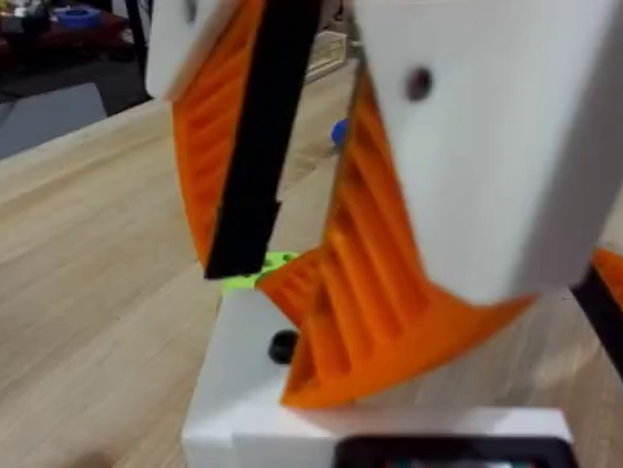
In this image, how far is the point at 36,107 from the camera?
1.456 metres

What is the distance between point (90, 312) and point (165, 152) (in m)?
0.272

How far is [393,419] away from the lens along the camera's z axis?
0.091 m

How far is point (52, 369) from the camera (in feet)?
1.143

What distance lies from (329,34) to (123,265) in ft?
1.982

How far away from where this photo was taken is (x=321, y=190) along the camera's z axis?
54.0cm

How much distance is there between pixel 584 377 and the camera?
33.4cm

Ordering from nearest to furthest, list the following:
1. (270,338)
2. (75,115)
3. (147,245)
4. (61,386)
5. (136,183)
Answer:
(270,338), (61,386), (147,245), (136,183), (75,115)

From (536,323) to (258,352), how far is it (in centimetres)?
30.0

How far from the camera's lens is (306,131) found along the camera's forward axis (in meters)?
0.660

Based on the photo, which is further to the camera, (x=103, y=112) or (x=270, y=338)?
(x=103, y=112)

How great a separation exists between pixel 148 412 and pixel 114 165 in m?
0.351

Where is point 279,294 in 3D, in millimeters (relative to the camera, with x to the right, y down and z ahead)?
(-11, 22, 175)

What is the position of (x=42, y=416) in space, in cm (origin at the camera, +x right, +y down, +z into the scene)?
(-17.4, 11.9, 31.9)

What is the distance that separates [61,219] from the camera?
495 mm

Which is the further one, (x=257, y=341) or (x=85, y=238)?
(x=85, y=238)

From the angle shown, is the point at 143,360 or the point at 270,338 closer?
the point at 270,338

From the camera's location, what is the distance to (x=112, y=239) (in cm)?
46.8

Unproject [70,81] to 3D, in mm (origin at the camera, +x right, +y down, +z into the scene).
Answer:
(-747, -475, 1537)

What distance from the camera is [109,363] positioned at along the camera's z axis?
352 millimetres

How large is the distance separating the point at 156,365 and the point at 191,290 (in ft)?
0.256

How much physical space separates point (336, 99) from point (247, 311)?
24.84 inches

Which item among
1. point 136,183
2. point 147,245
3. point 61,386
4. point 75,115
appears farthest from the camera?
point 75,115
